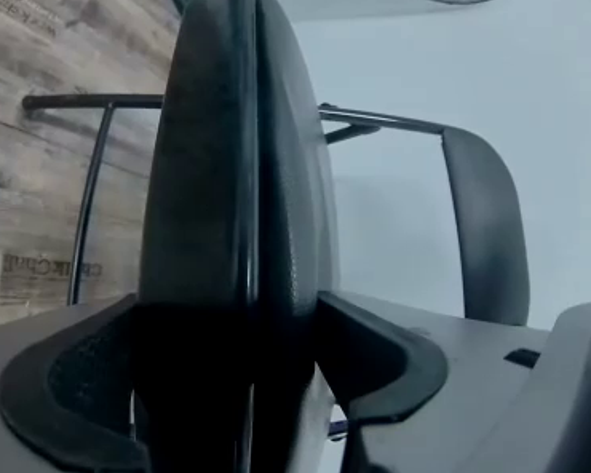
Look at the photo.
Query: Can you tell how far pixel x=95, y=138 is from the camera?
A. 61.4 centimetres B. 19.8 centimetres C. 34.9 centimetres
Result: C
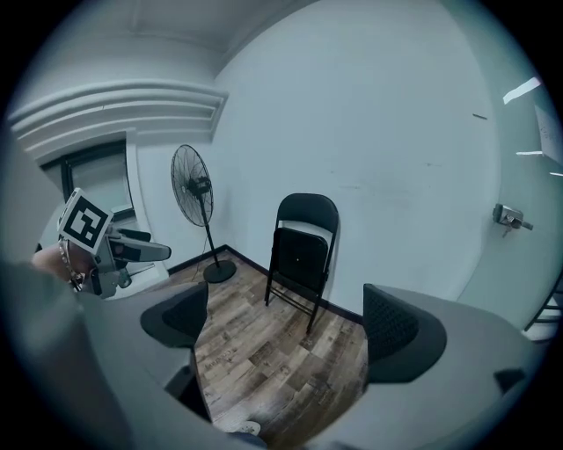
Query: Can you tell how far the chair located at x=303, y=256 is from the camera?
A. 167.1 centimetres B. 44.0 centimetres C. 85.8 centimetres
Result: C
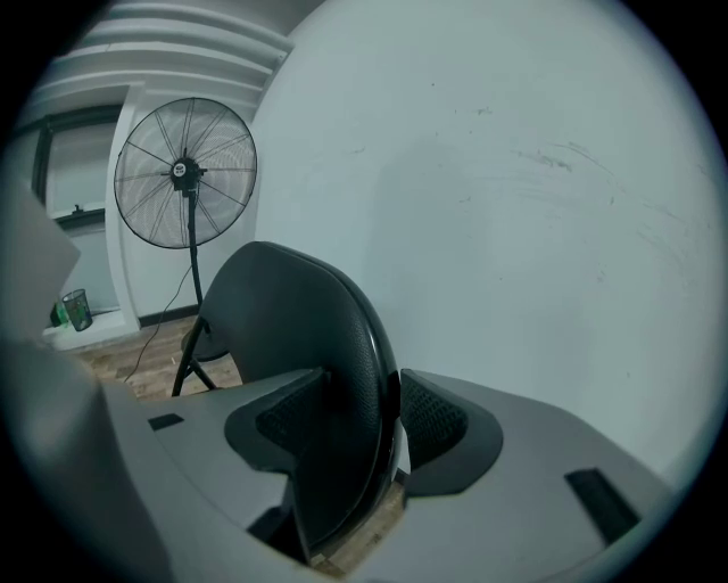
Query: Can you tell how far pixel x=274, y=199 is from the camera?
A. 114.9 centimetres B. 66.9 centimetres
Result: B
